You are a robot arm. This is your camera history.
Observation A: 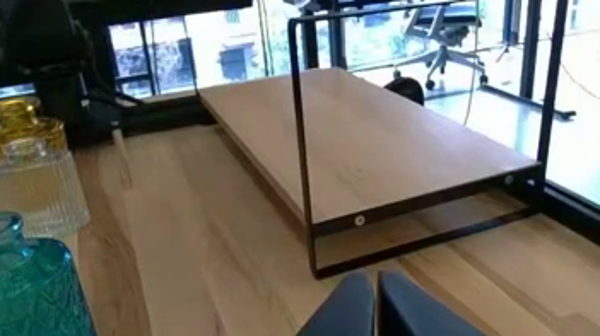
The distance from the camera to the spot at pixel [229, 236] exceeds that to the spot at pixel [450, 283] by 9 cm.
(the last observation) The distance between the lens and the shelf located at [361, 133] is 53 cm.
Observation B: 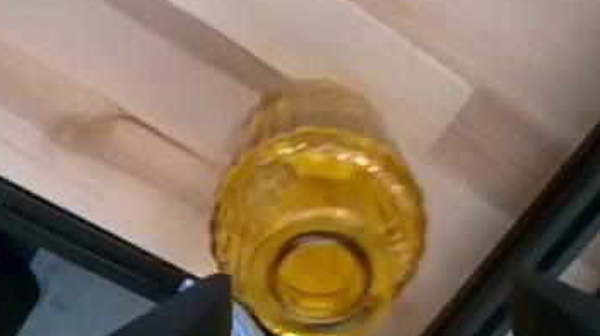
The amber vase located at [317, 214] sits 13 cm from the camera.
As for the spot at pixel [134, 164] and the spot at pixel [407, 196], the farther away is the spot at pixel [134, 164].
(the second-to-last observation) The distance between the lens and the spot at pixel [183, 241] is 46 cm.
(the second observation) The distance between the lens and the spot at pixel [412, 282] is 24 cm.
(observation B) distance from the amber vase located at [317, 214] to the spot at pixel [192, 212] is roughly 12 cm
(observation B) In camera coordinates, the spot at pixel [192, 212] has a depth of 23 cm.
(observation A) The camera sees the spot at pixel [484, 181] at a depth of 42 cm.
